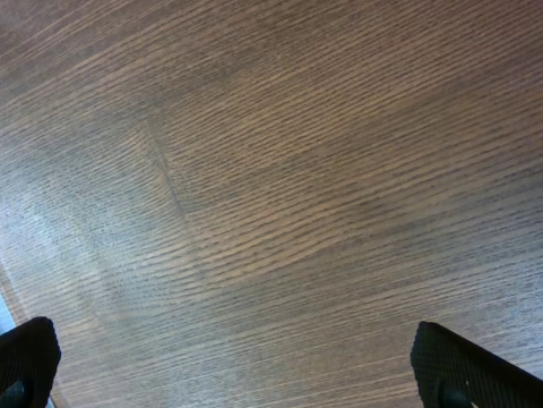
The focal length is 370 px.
> Let me know the depth of the spot at (439, 73).
17.8 centimetres.
> Measure the spot at (397, 100) to the spot at (153, 171), straight line.
12.9 centimetres.
> How long would a straight line from the spot at (439, 73) to the spot at (66, 75) be?
19.4 centimetres.
> What's the camera depth reading for the spot at (397, 100)?
18.1 centimetres.
> Camera-to-spot at (364, 296) range?
19.4 centimetres.
> Depth reading at the spot at (498, 142)?
18.0 centimetres.
> Tell me how far into the scene the spot at (43, 264) sits, measured from the camera.
20.9 centimetres.
